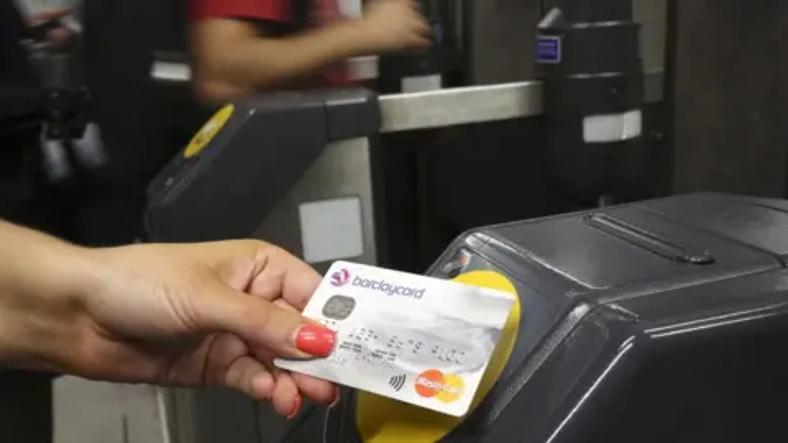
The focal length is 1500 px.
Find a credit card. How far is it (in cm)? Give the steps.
Position in the image: (406, 335)
Opposite edges: (304, 314), (494, 347)
Apparent size = √((494 − 304)² + (347 − 314)²) = 193 px
Actual size ≈ 8.2 cm
Depth = focal length × actual size / apparent size = 1500 × 8.2 / 193 = 63.7 cm
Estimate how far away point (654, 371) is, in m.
0.616
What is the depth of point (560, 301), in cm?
64.9
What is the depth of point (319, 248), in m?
0.919
